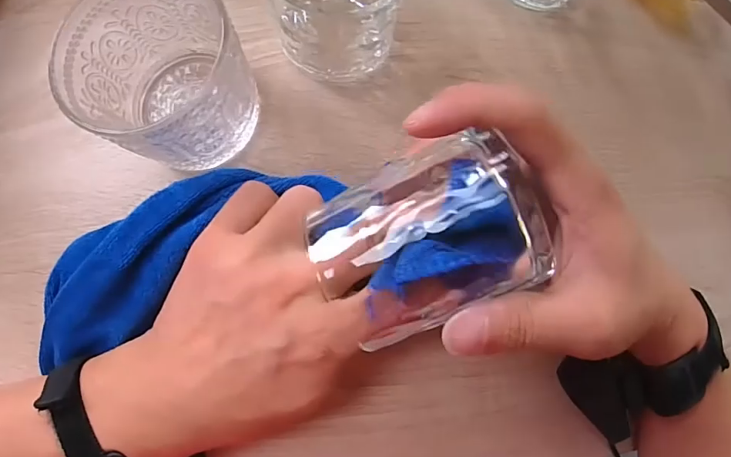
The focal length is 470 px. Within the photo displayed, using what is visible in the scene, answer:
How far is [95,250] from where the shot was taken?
0.680 feet

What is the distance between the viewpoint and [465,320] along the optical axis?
16.9 centimetres

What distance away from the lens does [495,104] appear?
159 millimetres

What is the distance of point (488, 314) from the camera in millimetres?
169

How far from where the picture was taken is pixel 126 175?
0.253m

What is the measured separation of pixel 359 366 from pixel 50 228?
20.6 cm

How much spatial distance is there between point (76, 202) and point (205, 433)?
0.539ft

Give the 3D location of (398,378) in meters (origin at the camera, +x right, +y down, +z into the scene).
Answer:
(0.021, 0.083, 0.259)

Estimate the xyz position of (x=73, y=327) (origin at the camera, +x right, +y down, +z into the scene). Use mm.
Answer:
(-147, 48, 202)

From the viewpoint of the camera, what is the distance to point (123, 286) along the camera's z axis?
0.683 feet

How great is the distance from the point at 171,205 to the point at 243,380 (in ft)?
0.310

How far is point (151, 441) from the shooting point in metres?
0.176

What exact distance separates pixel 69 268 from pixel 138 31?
0.129 m

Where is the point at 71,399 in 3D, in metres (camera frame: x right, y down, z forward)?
(-0.130, 0.076, 0.172)

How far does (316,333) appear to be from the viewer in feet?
0.604

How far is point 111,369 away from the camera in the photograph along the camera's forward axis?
18.4cm
